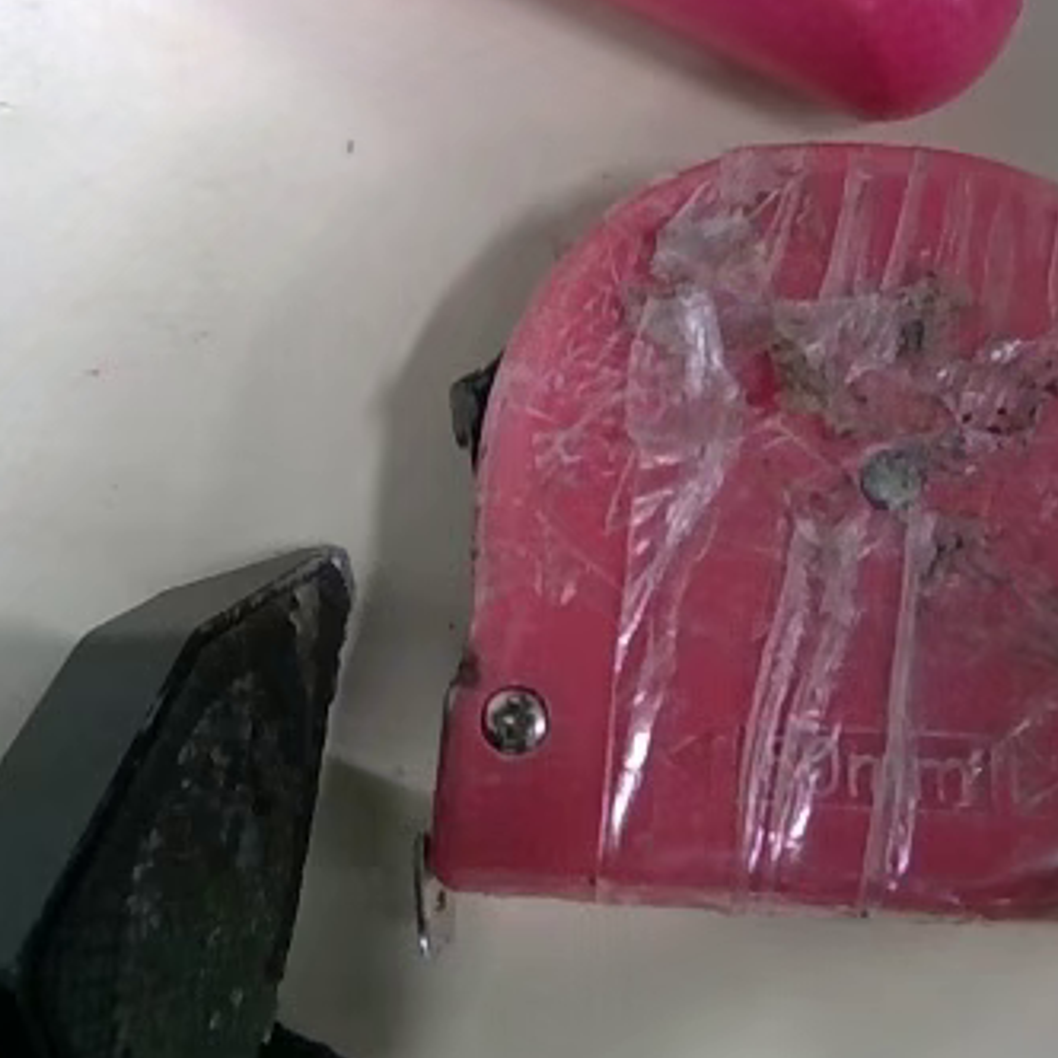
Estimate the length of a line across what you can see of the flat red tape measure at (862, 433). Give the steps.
Actual span ≈ 5.3 cm
Endpoints: (841, 905), (876, 145)
Span in pixels = √((876 - 841)² + (905 - 145)²) = 761 px
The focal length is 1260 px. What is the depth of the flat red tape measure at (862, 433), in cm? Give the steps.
Distance = focal length · actual span / span in pixels = 1260 · 5.3 / 761 = 8.8 cm
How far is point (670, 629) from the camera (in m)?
0.083
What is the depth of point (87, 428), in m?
0.103
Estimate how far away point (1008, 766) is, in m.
0.082
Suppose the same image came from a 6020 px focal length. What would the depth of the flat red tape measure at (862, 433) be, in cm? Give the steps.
Distance = focal length · actual span / span in pixels = 6020 · 5.3 / 761 = 41.9 cm
